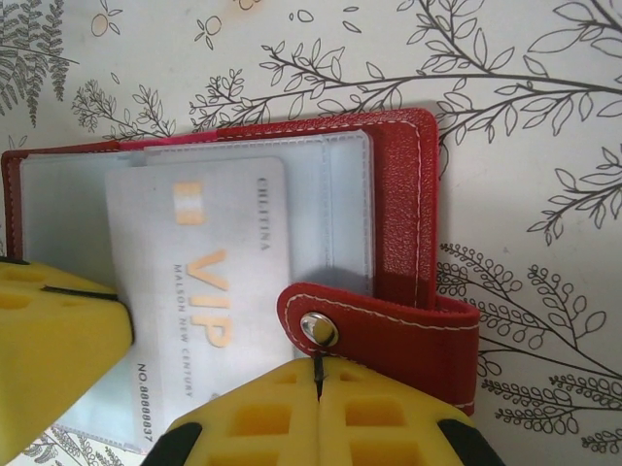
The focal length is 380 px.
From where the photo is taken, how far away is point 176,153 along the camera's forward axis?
100 millimetres

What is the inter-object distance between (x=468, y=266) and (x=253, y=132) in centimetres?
6.4

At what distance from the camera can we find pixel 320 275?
8.8 centimetres

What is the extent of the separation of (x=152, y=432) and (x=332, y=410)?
7.6 cm

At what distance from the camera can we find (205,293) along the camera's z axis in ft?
0.329

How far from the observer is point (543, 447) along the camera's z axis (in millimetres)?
78

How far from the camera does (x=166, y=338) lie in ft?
0.350

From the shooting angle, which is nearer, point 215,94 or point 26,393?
point 26,393

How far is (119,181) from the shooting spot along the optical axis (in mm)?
107

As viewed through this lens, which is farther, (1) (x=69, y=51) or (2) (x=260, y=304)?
(1) (x=69, y=51)

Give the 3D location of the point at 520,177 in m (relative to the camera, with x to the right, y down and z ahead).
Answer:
(0.043, -0.012, 0.079)

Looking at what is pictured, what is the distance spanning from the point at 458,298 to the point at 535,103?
0.145 feet

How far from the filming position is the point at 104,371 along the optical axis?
0.339 ft

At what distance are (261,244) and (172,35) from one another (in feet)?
0.252

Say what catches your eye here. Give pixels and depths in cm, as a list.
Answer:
- pale credit card (194, 282): 10.1 cm
- card holder (394, 194): 8.4 cm

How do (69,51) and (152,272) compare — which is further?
(69,51)

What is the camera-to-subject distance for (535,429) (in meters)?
0.079

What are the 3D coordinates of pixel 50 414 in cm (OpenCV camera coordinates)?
(-6.3, 4.3, 8.9)
